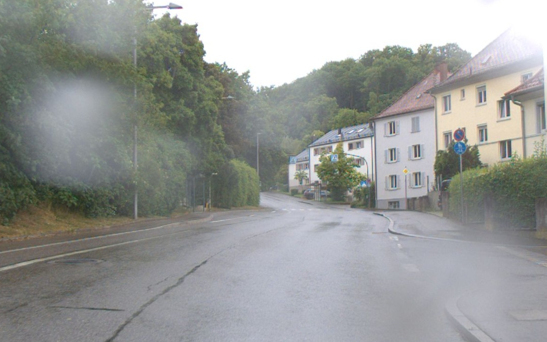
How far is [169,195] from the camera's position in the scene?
36248 millimetres

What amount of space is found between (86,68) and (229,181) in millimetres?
43158

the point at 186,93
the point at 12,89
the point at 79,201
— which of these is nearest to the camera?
the point at 12,89

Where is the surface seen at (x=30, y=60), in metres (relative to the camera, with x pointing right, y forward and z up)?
(-6.16, 20.75, 2.67)

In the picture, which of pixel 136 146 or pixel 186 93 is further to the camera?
pixel 186 93

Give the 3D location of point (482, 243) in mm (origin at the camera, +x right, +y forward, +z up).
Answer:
(5810, 22825, -1918)

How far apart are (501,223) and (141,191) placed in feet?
47.8

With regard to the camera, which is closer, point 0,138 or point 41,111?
point 0,138

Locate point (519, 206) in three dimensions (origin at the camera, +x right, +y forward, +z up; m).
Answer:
(7.23, 24.06, -0.99)

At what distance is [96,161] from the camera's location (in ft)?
88.0

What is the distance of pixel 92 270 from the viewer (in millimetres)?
14181

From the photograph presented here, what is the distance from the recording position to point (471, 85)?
6123cm

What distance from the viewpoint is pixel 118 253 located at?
1734 cm

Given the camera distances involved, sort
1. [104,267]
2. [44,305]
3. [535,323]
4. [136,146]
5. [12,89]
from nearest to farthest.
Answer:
1. [535,323]
2. [44,305]
3. [104,267]
4. [12,89]
5. [136,146]

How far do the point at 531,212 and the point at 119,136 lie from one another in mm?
14355

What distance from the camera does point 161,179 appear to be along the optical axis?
33220 millimetres

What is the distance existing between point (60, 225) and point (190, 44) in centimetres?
2100

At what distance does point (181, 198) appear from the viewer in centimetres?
4248

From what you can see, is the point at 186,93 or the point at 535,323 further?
the point at 186,93

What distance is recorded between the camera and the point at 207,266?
14781mm

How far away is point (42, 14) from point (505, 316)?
609 inches

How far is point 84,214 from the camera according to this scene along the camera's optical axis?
28485 mm

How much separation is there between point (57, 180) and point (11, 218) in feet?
14.3
